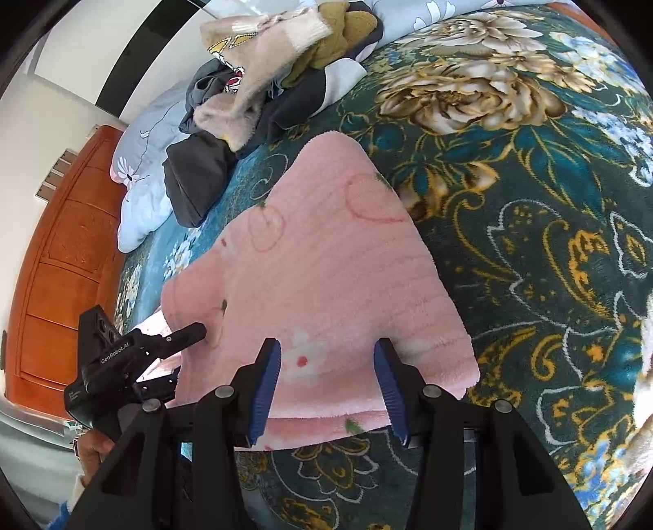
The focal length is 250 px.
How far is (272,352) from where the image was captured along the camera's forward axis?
0.324ft

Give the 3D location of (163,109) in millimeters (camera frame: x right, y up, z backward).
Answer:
(-661, 687, -680)

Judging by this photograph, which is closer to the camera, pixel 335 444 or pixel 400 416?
pixel 400 416

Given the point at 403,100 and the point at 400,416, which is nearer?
the point at 400,416

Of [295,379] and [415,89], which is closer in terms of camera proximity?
[295,379]

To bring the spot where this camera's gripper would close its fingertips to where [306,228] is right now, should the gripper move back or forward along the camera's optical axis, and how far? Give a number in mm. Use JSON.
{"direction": "forward", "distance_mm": 30}

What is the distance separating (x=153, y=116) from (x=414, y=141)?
109.0 centimetres

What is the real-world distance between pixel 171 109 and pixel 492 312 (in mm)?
1134

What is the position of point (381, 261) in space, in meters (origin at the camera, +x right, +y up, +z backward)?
(0.029, 0.008, -0.127)

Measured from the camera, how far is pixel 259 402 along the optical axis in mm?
75

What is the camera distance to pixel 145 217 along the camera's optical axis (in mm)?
634

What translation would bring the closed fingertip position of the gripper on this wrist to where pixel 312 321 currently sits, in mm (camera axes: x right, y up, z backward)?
(-9, 12, -8)

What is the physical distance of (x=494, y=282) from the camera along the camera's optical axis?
12.8 centimetres

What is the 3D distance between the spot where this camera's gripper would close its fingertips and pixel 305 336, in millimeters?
15

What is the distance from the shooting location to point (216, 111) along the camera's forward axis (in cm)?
30.8

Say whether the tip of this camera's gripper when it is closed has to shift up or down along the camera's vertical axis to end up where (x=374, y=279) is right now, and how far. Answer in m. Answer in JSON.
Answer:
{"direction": "up", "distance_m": 0.035}

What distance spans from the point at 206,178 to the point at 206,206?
5.4 cm

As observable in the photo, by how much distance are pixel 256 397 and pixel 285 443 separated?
105 millimetres

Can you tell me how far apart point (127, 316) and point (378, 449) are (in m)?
0.928

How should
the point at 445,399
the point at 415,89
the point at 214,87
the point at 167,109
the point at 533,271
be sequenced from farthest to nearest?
the point at 167,109, the point at 214,87, the point at 415,89, the point at 533,271, the point at 445,399

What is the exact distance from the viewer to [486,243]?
0.452 ft

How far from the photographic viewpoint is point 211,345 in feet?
0.654

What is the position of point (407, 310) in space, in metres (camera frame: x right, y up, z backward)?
(0.039, -0.016, -0.114)

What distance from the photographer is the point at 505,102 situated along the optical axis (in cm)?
14.6

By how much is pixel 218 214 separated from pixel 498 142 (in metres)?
0.413

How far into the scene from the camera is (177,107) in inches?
26.46

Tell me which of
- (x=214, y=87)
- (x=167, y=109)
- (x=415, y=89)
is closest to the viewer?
(x=415, y=89)
